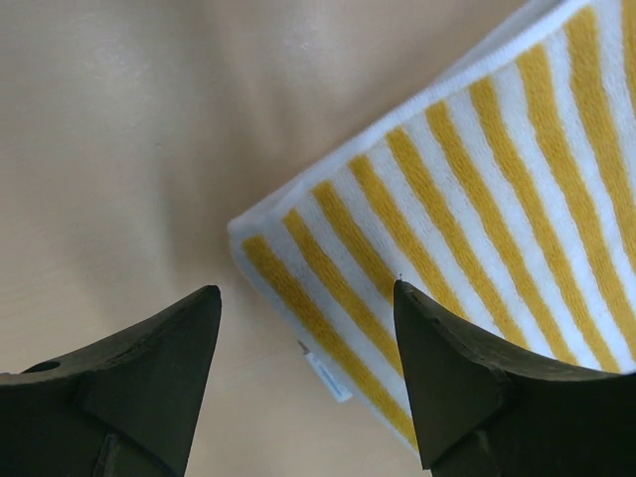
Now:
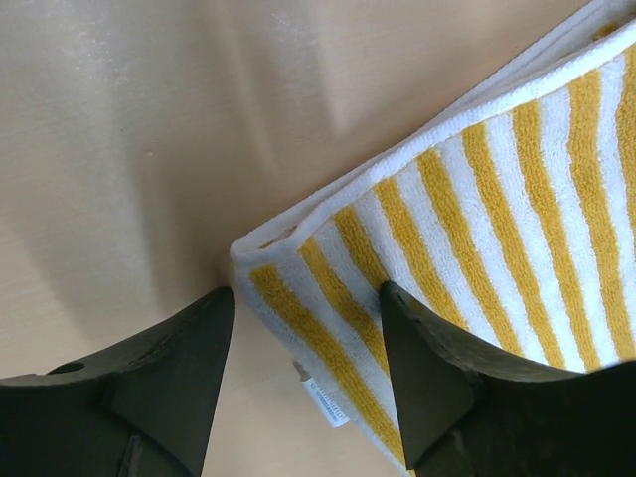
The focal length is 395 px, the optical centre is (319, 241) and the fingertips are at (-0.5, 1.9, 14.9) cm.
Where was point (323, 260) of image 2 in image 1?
[306, 231]
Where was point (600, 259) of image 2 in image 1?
[581, 227]
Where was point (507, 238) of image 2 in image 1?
[484, 209]
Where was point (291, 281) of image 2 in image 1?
[278, 249]
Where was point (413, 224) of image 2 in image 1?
[390, 197]
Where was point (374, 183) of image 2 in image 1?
[347, 159]
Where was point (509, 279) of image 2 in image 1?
[492, 249]
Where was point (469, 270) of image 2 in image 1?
[452, 241]
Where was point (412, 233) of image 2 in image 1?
[390, 205]
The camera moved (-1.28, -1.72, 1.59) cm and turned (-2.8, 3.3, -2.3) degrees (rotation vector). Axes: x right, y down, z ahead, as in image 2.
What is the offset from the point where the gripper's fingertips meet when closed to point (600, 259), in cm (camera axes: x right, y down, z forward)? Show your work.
Match in image 1: (581, 227)
Lens distortion: small
Corrected for the turn = (581, 227) rotated by (2.8, -3.3, 2.3) degrees = (551, 218)
Shift in x = 551 - 600 = -49 px
Pixels from centre = 551 - 319 = 232 px
Depth = (focal length * move right - pixels from centre * move ahead) / shift = (395 * (-1.28) - 232 * 1.59) / (-49) = (-505.6 - 368.88) / (-49) = -874.48 / (-49) = 17.8 cm
Right of the camera ~ 12.8 cm
Down from the camera ~ 0.9 cm
From the fingertips = (right, down, depth) - fingertips = (12.8, 0.9, 17.8) - (-0.5, 1.9, 14.9) = (13.3, -1.0, 2.9) cm
Would closing now pinch that exact spot? no
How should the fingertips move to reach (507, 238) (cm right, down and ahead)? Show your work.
Match in image 1: (484, 209)
Lens distortion: small
Corrected for the turn = (484, 209) rotated by (2.8, -3.3, 2.3) degrees = (460, 197)
Shift in x = 460 - 507 = -47 px
Pixels from centre = 460 - 319 = 141 px
Depth = (focal length * move right - pixels from centre * move ahead) / shift = (395 * (-1.28) - 141 * 1.59) / (-47) = (-505.6 - 224.19) / (-47) = -729.79 / (-47) = 15.5 cm
Right of the camera = (x - centre x) * depth / focal length = (507 - 319) * 15.5 / 395 = 7.4 cm
Down from the camera = (y - centre y) * depth / focal length = (238 - 241) * 15.5 / 395 = -0.1 cm
From the fingertips = (right, down, depth) - fingertips = (7.4, -0.1, 15.5) - (-0.5, 1.9, 14.9) = (7.9, -2.0, 0.6) cm
Would closing now pinch that exact spot? no
